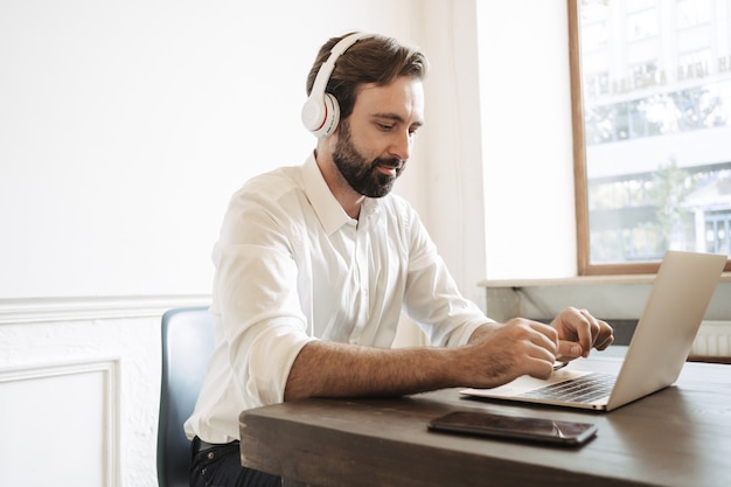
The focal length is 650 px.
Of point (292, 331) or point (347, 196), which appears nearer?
point (292, 331)

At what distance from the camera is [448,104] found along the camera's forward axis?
2.81 metres

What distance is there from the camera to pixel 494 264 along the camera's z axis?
2705 mm

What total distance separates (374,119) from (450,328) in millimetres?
507

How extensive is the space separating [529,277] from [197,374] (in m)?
1.84

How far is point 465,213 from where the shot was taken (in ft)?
9.03

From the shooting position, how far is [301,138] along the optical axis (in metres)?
2.35

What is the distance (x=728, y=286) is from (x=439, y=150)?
4.09ft

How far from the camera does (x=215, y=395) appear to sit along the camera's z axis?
1.22 m

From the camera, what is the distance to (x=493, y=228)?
2707 millimetres

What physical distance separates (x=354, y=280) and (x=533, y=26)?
203cm

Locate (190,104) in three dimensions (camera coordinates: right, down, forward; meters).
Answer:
(-0.53, -0.43, 1.98)

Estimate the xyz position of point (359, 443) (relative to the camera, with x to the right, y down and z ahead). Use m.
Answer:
(-0.01, 0.21, 0.68)

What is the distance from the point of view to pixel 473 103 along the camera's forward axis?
2713 millimetres

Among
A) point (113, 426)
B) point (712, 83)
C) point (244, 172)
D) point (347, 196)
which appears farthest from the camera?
point (712, 83)

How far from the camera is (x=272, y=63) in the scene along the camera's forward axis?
227cm

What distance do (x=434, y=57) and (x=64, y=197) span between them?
1.77 m

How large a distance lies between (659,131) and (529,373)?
225cm

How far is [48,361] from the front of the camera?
1.61m

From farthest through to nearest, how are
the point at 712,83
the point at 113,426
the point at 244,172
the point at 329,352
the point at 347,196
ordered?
the point at 712,83 > the point at 244,172 > the point at 113,426 > the point at 347,196 > the point at 329,352

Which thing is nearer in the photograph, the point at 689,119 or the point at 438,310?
the point at 438,310

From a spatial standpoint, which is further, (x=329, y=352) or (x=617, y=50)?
(x=617, y=50)

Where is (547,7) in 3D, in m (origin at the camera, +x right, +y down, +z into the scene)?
(0.84, -1.08, 2.97)
